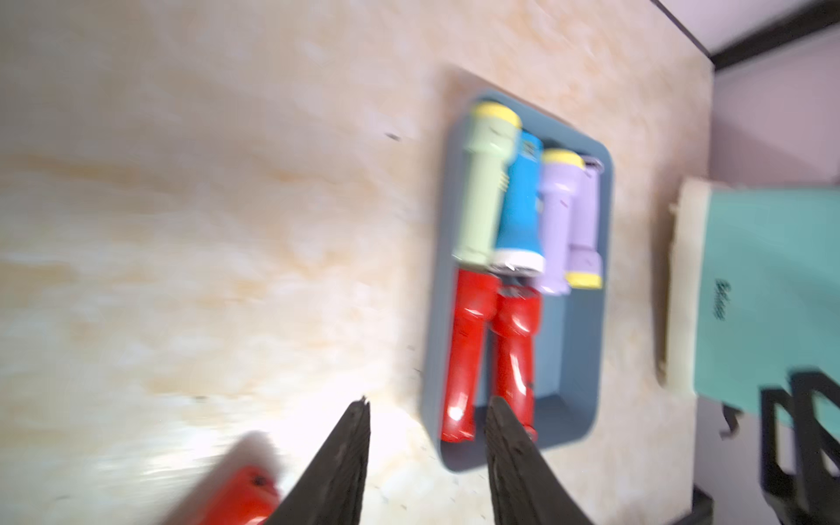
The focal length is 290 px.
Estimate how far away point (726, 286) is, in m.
0.352
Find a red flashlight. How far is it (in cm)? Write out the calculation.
Location: (477, 292)
Opposite edges: (459, 441), (480, 273)
Span in pixels = sqrt((480 - 459)^2 + (441 - 273)^2) = 169 px
Real span ≈ 11.8 cm
Depth = focal length * real span / span in pixels = 290 * 11.8 / 169 = 20.2 cm
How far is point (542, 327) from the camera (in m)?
0.307
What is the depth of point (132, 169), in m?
0.158
